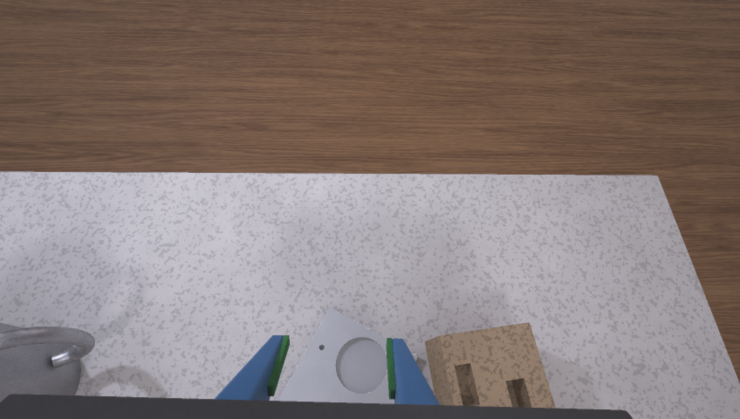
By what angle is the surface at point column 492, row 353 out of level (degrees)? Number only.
0
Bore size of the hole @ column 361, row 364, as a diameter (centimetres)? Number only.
4
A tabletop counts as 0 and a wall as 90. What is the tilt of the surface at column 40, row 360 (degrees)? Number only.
86
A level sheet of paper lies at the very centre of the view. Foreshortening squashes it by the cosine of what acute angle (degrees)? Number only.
24
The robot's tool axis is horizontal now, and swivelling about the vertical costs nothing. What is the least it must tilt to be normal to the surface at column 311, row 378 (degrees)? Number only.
90
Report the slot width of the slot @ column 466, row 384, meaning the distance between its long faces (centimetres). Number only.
1
